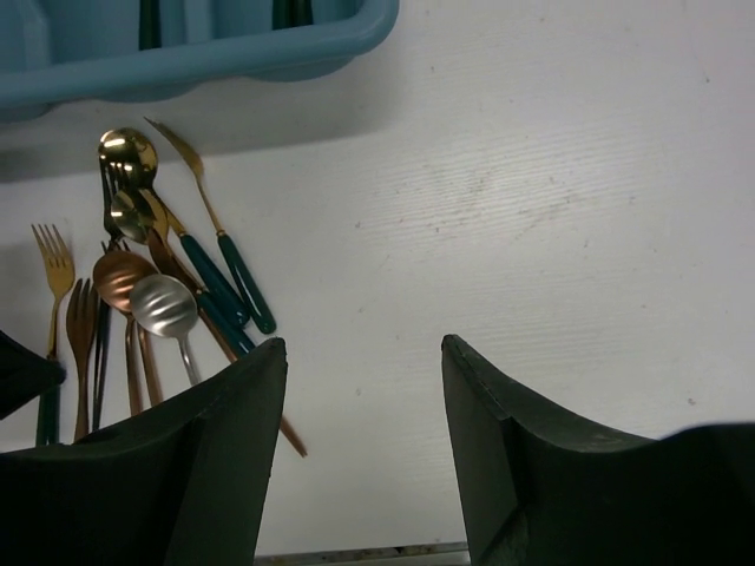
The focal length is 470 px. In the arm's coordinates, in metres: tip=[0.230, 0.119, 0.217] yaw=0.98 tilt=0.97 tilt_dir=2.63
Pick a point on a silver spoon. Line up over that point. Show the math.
Silver spoon: pixel (163, 305)
Spot straight below the gripper: (406, 335)
Error right in the image ≈ -0.176 m
Error up in the image ≈ 0.023 m
Image right, in the arm's axes = (cos(yaw), sin(yaw)) = (cos(0.98), sin(0.98)) = (0.557, 0.830)
Image up, in the arm's axes = (-sin(yaw), cos(yaw)) = (-0.830, 0.557)
Move = error right × image right + error up × image up = -0.176 × (0.557, 0.830) + 0.023 × (-0.830, 0.557) = (-0.117, -0.133) m
Goal = tip + move = (0.230, 0.119) + (-0.117, -0.133) = (0.113, -0.014) m
Length of the move = √((-0.117)² + (-0.133)²) = 0.177 m
Already lined up (within 0.02 m)? 0.177 ≥ 0.02, so no
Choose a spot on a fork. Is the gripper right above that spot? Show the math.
Fork: pixel (56, 256)
Spot straight below the gripper: (406, 335)
Error right in the image ≈ -0.280 m
Error up in the image ≈ 0.066 m
Image right, in the arm's axes = (cos(yaw), sin(yaw)) = (cos(0.98), sin(0.98)) = (0.557, 0.830)
Image up, in the arm's axes = (-sin(yaw), cos(yaw)) = (-0.830, 0.557)
Move = error right × image right + error up × image up = -0.280 × (0.557, 0.830) + 0.066 × (-0.830, 0.557) = (-0.211, -0.196) m
Goal = tip + move = (0.230, 0.119) + (-0.211, -0.196) = (0.019, -0.077) m
Length of the move = √((-0.211)² + (-0.196)²) = 0.288 m
Lined up (within 0.02 m)? 0.288 ≥ 0.02, so no
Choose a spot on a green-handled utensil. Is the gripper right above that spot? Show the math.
Green-handled utensil: pixel (250, 294)
Spot straight below the gripper: (406, 335)
Error right in the image ≈ -0.114 m
Error up in the image ≈ 0.032 m
Image right, in the arm's axes = (cos(yaw), sin(yaw)) = (cos(0.98), sin(0.98)) = (0.557, 0.830)
Image up, in the arm's axes = (-sin(yaw), cos(yaw)) = (-0.830, 0.557)
Move = error right × image right + error up × image up = -0.114 × (0.557, 0.830) + 0.032 × (-0.830, 0.557) = (-0.090, -0.077) m
Goal = tip + move = (0.230, 0.119) + (-0.090, -0.077) = (0.140, 0.042) m
Length of the move = √((-0.090)² + (-0.077)²) = 0.118 m
Lined up (within 0.02 m)? 0.118 ≥ 0.02, so no
